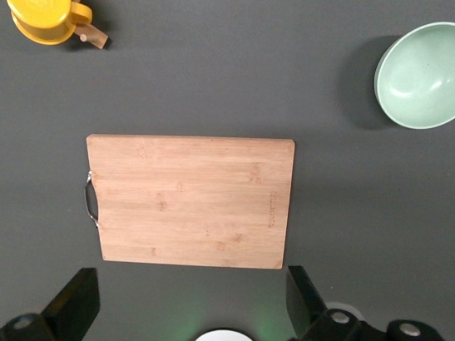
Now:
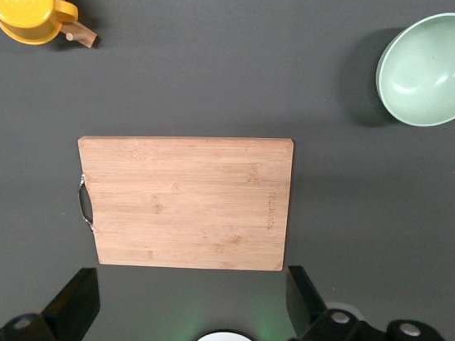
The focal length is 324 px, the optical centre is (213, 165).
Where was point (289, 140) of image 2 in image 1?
[291, 140]
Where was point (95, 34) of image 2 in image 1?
[106, 36]
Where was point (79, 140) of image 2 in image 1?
[87, 138]
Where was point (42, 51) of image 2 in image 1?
[55, 51]
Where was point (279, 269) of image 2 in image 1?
[279, 267]
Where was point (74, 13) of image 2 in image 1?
[88, 15]
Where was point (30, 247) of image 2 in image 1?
[35, 243]
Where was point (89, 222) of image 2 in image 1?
[94, 218]
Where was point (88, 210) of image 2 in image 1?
[94, 206]
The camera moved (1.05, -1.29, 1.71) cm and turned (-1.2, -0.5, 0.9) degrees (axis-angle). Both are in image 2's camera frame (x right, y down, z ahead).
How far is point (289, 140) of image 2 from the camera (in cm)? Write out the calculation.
Same point in image 1: (291, 140)
Lens distortion: small
Corrected for the turn = (291, 140) rotated by (1.2, 0.5, -0.9) degrees = (294, 132)
Parallax in y = 132 - 140 = -8 px, too small to triangulate
Depth by eye ≈ 48.3 cm
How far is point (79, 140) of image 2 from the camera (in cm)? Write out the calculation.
Same point in image 1: (87, 138)
Lens distortion: small
Corrected for the turn = (87, 138) rotated by (1.2, 0.5, -0.9) degrees = (90, 133)
Parallax in x = 90 - 79 = 11 px
Pixels from centre = 90 - 213 = -123 px
Depth = (focal length * move right - pixels from centre * move ahead) / parallax = (324 * 1.05 - (-123) * 1.71) / 11 = (340.2 - (-210.33)) / 11 = 550.53 / 11 = 50.0 cm
